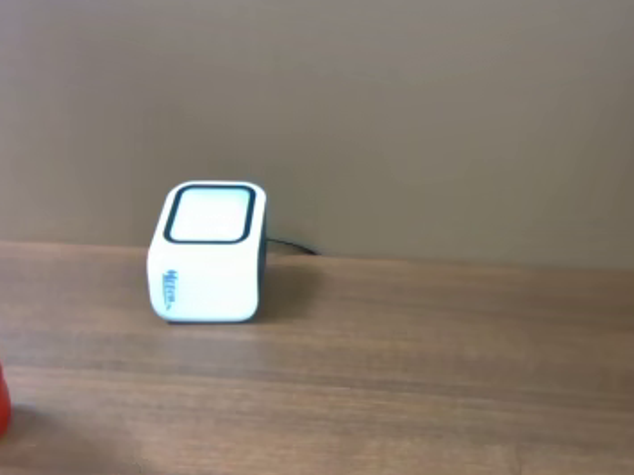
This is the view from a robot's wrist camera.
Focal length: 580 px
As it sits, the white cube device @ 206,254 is 8.5 centimetres tall.
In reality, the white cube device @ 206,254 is 9.2 centimetres wide.
